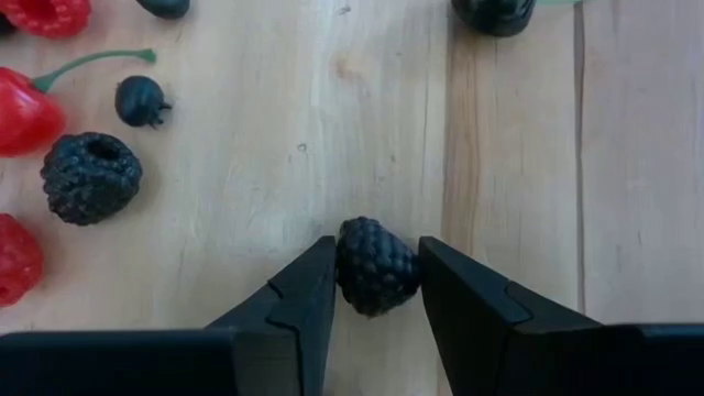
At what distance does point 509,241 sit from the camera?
11.1cm

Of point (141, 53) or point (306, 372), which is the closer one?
point (306, 372)

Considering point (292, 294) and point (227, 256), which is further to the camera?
point (227, 256)

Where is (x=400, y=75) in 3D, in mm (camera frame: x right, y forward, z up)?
(16, 115, 39)

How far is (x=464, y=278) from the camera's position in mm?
79

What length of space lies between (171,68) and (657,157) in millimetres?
159

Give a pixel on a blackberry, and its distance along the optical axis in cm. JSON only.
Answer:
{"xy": [374, 264], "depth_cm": 9.7}

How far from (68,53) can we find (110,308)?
0.080 meters

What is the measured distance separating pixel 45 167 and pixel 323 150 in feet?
0.242

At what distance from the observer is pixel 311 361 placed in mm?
70

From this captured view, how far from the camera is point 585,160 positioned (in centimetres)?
11.4

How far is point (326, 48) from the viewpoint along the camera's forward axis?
0.115 metres

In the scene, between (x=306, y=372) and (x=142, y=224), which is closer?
(x=306, y=372)

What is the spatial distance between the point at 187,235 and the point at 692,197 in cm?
16.0

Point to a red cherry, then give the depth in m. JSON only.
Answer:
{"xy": [22, 110], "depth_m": 0.096}

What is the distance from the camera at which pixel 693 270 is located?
112 mm

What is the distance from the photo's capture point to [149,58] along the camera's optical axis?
11.3cm

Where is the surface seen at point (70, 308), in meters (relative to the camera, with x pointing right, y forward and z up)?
(-0.083, 0.106, -0.033)

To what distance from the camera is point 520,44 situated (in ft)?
0.386
